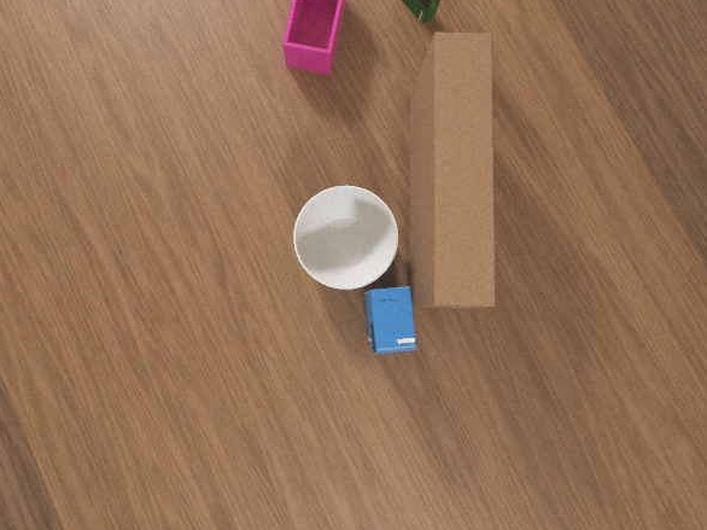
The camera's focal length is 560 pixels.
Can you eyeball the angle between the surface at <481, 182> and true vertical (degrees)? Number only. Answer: 90
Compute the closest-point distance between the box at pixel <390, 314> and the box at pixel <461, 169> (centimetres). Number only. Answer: 0.9
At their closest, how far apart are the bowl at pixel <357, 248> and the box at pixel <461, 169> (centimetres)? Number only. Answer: 1.6
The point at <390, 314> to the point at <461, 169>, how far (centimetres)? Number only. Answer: 12.4
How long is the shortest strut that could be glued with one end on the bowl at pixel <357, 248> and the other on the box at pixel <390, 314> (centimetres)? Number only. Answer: 0.5
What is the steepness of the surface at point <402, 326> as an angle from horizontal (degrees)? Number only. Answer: 0
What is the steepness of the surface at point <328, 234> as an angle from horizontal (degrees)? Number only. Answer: 1
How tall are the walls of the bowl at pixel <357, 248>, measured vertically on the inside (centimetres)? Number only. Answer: 4.2
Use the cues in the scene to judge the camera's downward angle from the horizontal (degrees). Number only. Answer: 84
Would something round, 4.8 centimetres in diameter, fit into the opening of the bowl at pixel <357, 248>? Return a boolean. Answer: true
